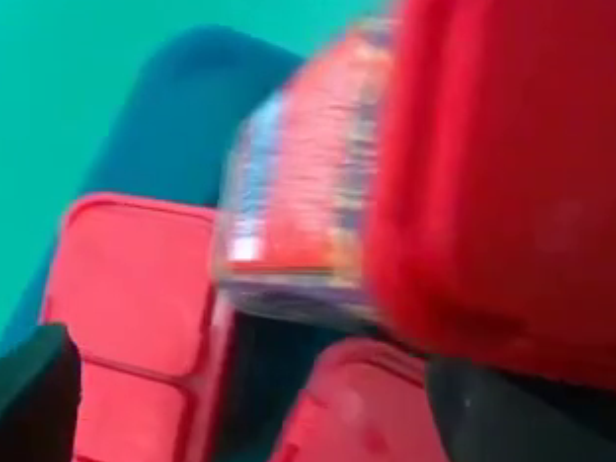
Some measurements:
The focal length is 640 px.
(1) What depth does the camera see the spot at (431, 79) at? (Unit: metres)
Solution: 0.069 m
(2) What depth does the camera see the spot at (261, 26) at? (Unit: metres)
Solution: 0.240 m
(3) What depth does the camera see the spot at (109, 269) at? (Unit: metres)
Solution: 0.139 m
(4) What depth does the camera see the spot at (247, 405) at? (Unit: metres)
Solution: 0.146 m
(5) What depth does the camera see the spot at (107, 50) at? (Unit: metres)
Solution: 0.248 m
